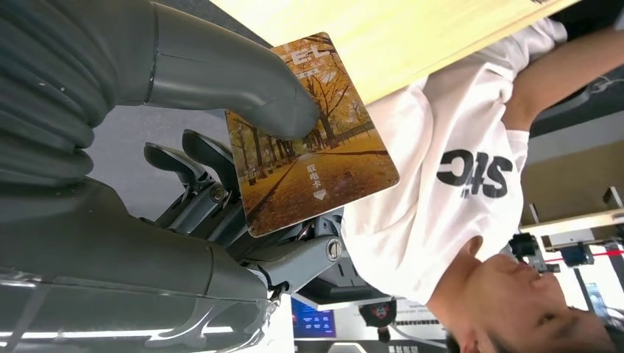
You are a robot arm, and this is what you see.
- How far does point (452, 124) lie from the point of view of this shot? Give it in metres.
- Approximately 0.454 meters.
